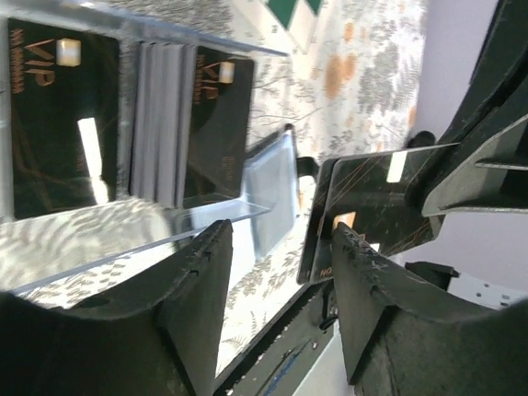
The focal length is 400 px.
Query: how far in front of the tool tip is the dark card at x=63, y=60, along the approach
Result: 7 centimeters
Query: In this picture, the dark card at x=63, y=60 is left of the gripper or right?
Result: left
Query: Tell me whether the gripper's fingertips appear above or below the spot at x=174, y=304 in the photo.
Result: above
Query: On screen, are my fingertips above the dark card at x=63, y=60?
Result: no
